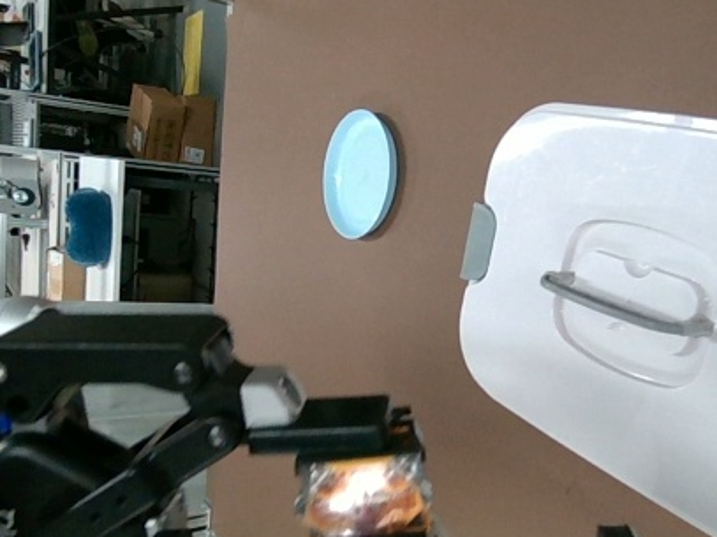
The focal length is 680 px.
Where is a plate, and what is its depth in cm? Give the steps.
Position in the image: (360, 166)
Edges: (361, 110), (361, 236)
Size in pixels = 236 - 110 = 126 px
Actual size ≈ 18.5 cm
Distance from the camera = focal length × actual size / size in pixels = 680 × 18.5 / 126 = 99.8 cm
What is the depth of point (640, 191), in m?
0.446
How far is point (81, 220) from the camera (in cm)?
240.7
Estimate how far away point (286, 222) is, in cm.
122.8
